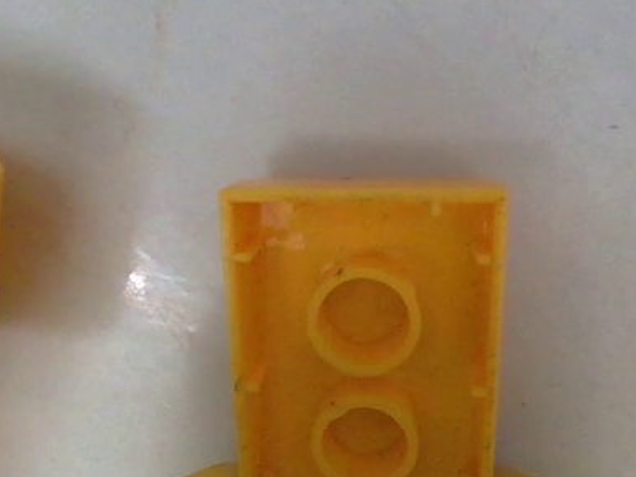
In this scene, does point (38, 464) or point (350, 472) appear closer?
point (350, 472)

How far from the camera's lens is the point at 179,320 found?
0.300 ft

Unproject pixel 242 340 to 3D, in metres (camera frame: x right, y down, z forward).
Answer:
(-0.009, 0.012, 0.077)

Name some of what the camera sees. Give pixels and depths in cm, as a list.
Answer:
- yellow-orange lego (366, 403): 7.6 cm

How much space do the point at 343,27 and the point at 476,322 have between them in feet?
0.129

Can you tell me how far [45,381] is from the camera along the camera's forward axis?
0.096m

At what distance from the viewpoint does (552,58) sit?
0.254 feet

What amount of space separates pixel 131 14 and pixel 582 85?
0.056m

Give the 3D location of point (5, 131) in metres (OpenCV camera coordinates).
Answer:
(-0.041, -0.014, 0.089)

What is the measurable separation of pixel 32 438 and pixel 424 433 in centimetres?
5.9

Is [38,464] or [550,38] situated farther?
[38,464]

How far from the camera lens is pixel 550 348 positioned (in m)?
0.085

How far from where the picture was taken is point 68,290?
3.64 inches

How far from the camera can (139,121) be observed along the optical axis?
86 millimetres

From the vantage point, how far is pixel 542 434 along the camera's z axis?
88mm

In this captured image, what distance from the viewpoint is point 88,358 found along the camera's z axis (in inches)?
3.72

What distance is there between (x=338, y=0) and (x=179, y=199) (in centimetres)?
3.2
